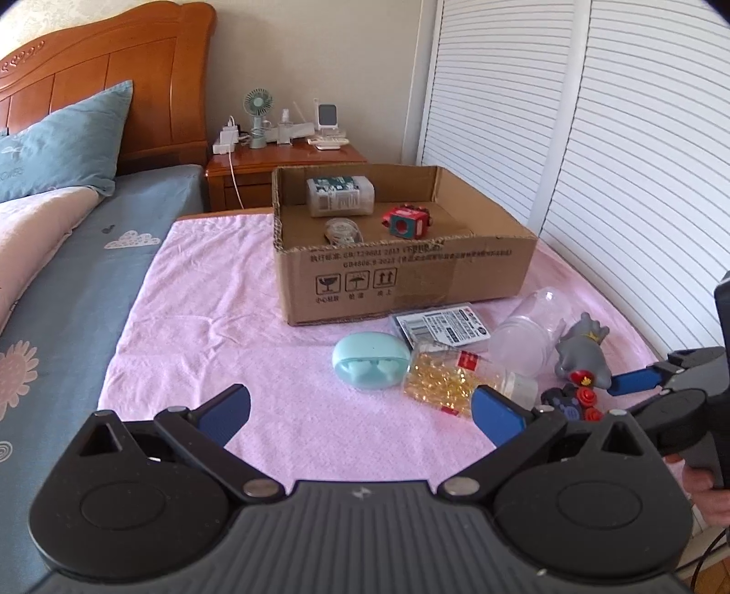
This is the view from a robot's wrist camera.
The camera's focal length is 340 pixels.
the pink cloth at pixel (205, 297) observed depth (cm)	32
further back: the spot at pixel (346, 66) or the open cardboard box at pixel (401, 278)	spot at pixel (346, 66)
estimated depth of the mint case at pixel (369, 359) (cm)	25
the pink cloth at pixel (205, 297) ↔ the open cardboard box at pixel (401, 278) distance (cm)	19
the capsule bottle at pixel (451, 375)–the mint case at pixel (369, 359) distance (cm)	6
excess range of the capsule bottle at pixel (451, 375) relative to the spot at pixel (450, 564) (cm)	17
